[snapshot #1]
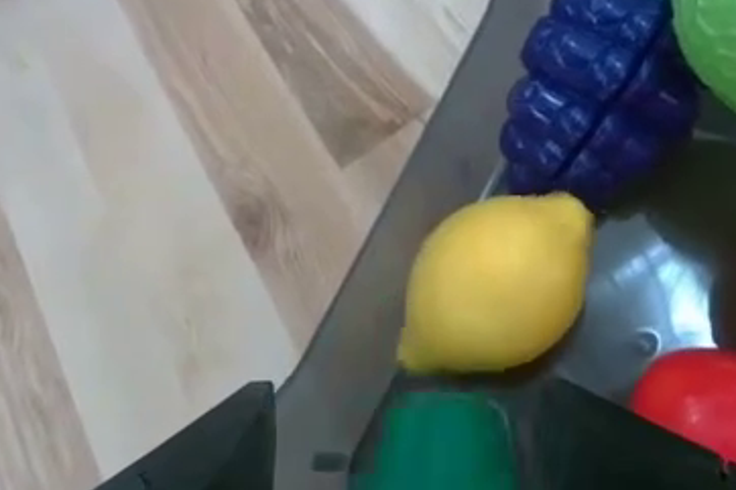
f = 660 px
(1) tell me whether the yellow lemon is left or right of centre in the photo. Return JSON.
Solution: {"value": "right"}
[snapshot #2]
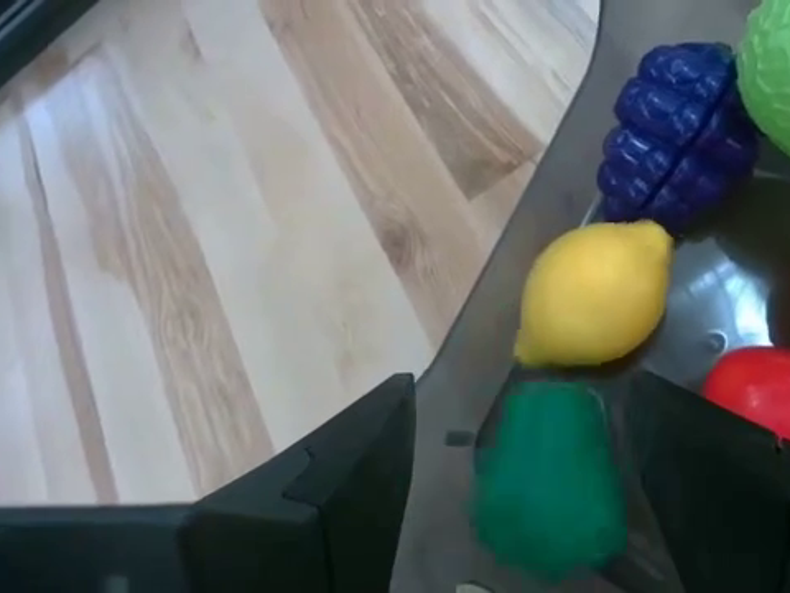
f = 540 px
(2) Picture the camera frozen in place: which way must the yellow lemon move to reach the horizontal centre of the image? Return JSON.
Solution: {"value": "left"}
